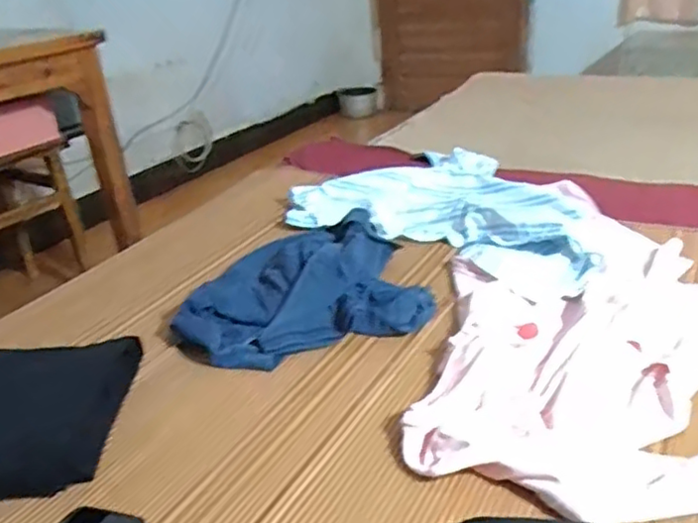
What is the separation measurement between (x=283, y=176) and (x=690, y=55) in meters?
1.845

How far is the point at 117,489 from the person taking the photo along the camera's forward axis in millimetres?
625

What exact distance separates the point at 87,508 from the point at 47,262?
1737 mm

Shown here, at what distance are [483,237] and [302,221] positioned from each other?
12.24 inches

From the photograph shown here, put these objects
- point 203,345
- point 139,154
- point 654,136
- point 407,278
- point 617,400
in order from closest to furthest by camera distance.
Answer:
point 617,400
point 203,345
point 407,278
point 654,136
point 139,154

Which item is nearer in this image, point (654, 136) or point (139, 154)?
point (654, 136)

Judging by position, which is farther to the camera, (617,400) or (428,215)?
(428,215)

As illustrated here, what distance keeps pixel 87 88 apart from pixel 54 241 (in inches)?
35.21

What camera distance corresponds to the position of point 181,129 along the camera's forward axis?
238.3 cm

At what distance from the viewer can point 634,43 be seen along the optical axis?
2394 millimetres

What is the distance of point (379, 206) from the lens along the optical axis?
47.46 inches

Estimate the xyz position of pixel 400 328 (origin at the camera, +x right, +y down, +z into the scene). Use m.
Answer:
(0.066, 0.086, 0.830)

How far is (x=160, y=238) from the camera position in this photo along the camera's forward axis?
1.136 m

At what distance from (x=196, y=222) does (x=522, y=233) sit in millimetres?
565

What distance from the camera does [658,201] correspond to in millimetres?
1174

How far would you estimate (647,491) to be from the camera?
1.915 ft

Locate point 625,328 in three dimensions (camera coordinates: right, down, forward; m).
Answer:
(0.346, 0.084, 0.810)

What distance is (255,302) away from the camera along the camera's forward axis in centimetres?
91.9

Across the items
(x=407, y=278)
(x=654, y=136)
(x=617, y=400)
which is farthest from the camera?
(x=654, y=136)

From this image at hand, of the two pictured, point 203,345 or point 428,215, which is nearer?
point 203,345

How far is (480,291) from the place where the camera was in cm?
88.7

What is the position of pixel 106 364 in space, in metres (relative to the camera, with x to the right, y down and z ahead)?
(-0.289, 0.122, 0.770)

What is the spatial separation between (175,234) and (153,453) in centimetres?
53.8
